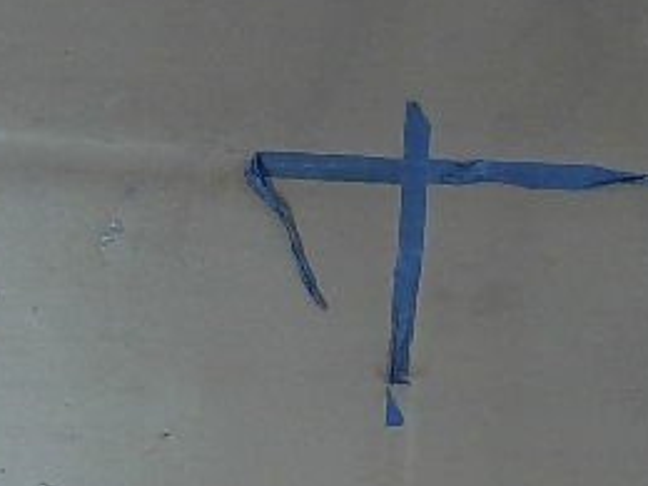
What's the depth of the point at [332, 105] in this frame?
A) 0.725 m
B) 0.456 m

B

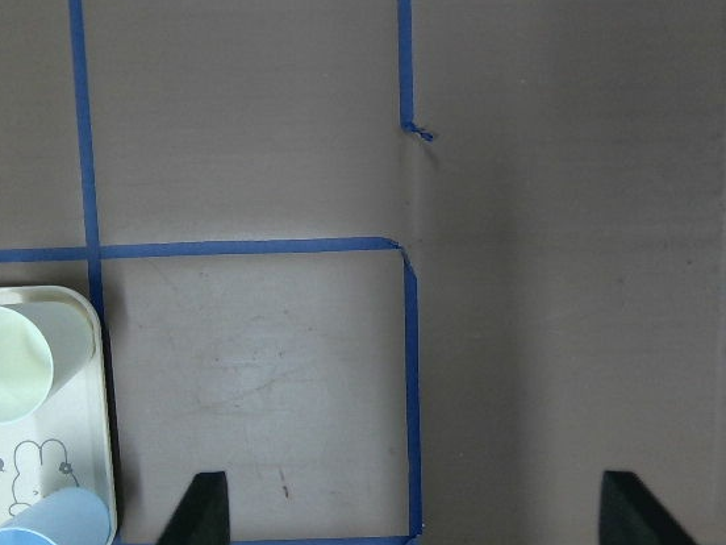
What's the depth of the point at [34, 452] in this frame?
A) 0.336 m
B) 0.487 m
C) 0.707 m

B

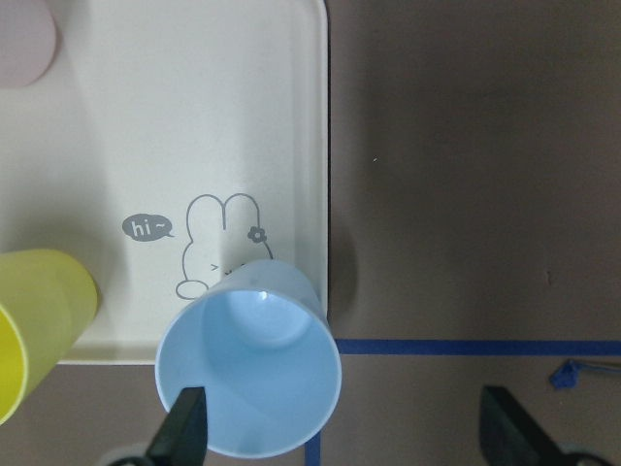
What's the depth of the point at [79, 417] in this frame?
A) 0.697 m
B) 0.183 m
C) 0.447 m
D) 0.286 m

D

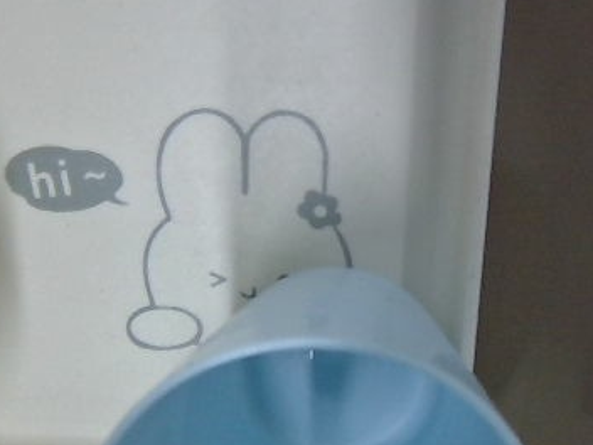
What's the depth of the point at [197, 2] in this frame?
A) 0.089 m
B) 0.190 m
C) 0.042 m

B

